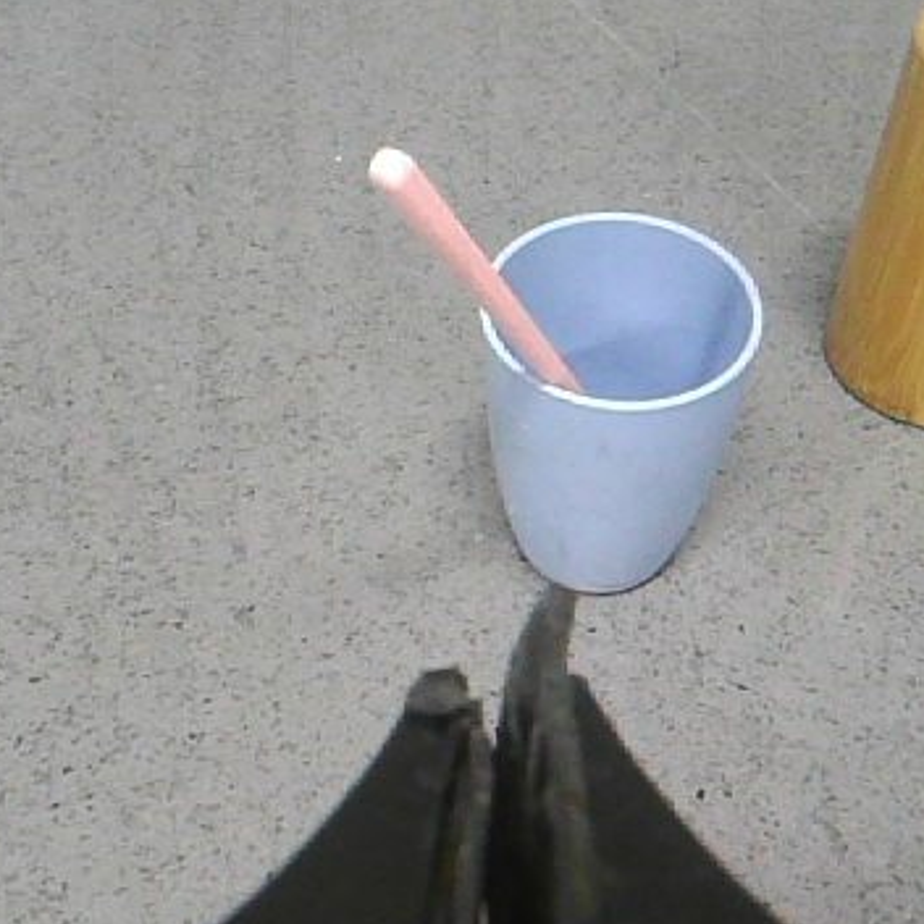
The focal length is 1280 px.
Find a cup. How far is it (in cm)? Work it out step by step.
Position in the image: (618, 439)
Endpoints: (490, 368), (730, 437)
Size in pixels = sqrt((730 - 490)**2 + (437 - 368)**2) = 250 px
Physical size ~ 7.0 cm
Depth = focal length * physical size / size in pixels = 1280 * 7.0 / 250 = 35.8 cm
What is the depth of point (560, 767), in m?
0.098
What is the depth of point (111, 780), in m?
0.376
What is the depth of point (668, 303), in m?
0.392
